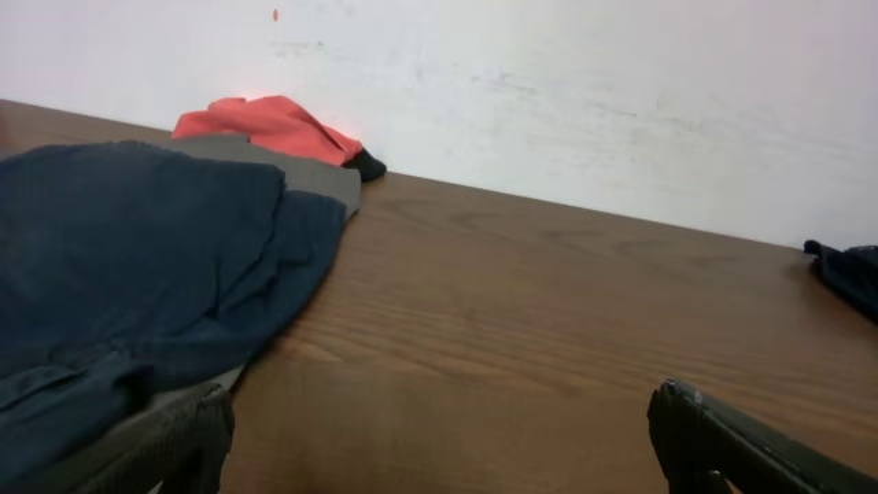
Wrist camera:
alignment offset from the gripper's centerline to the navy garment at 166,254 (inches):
7.6 to the left and 2.7 down
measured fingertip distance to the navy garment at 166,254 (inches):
11.4
